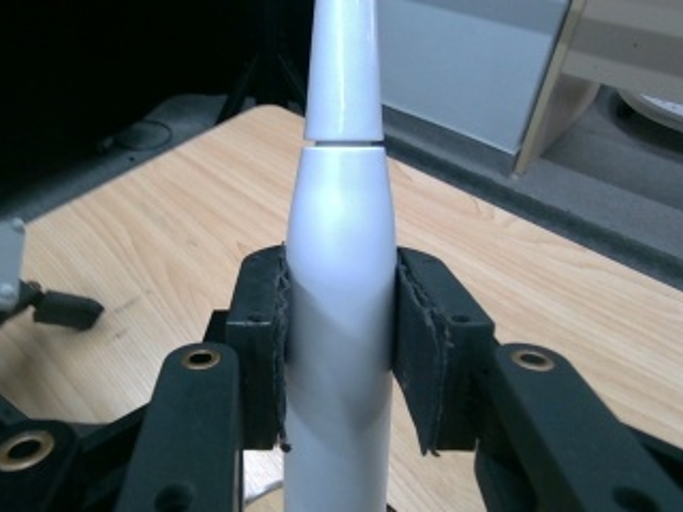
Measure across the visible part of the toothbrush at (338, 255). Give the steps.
Real span ≈ 2.2 cm
Opposite edges: (286, 255), (395, 257)
Apparent span = √((395 - 286)² + (257 - 255)²) = 109 px
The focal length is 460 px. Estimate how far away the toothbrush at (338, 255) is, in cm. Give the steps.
Depth = focal length × real span / apparent span = 460 × 2.2 / 109 = 9.3 cm
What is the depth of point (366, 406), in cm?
9.7
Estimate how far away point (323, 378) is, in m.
0.095
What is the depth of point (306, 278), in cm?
9.2
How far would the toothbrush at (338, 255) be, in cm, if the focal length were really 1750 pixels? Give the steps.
Depth = focal length × real span / apparent span = 1750 × 2.2 / 109 = 35.3 cm
